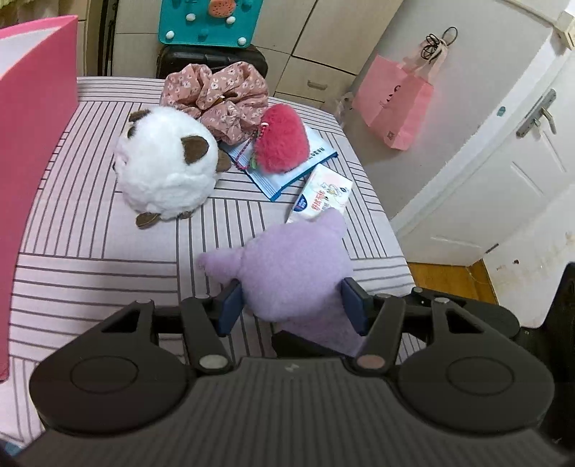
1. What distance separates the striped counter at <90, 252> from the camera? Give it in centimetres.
The camera is 14.5 centimetres from the striped counter at <90, 252>.
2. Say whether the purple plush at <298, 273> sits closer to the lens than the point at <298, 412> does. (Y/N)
N
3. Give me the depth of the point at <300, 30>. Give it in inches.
Maybe 32.5 inches.
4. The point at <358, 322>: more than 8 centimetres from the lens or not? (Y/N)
Y
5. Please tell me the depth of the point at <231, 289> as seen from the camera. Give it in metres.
The point at <231, 289> sits about 0.128 metres away.
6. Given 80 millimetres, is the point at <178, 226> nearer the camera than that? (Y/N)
N
